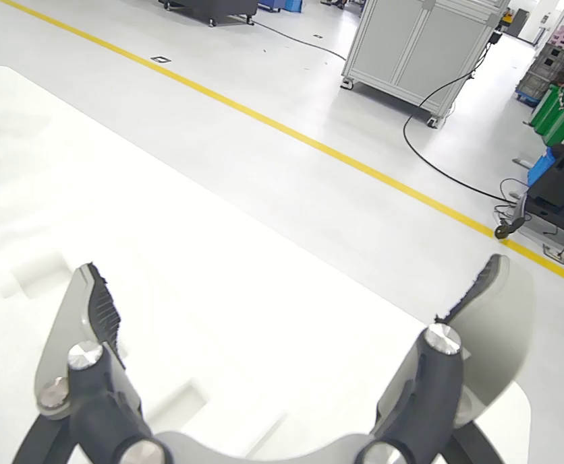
<question>Between the point at (517, 94) and the point at (261, 454), what's closest to the camera?</question>
<answer>The point at (261, 454), by the look of it.</answer>
<question>Relative to the camera, is the point at (468, 232) farther off than the point at (326, 1)? Yes or no?</question>
<answer>No</answer>
<question>Camera distance of the point at (445, 13)? (in centimetres)</question>
<answer>About 235 cm from the camera.</answer>
<question>Which has the lower depth value, the point at (52, 112) or the point at (506, 77)?</question>
<answer>The point at (52, 112), by the look of it.</answer>
<question>Please compute the straight-line distance between the point at (261, 454) and the point at (445, 13). (in centimetres)</question>
<answer>~299 cm</answer>
<question>Next, the distance between the point at (326, 1) and the point at (517, 94). (in centimetres)</question>
<answer>Looks like 352 cm.</answer>
<question>Measure the straight-line distance from the point at (506, 77) to the point at (52, 112). (in centimetres)</question>
<answer>That's roughly 680 cm.</answer>
